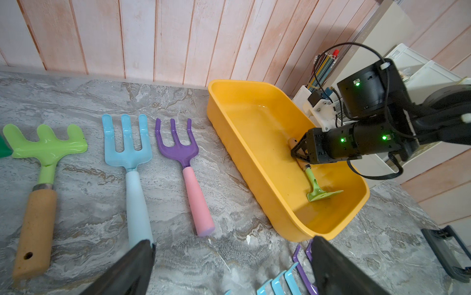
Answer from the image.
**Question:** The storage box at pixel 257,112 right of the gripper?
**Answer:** Yes.

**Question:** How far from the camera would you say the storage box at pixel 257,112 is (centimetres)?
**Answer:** The storage box at pixel 257,112 appears at a camera distance of 46.5 cm.

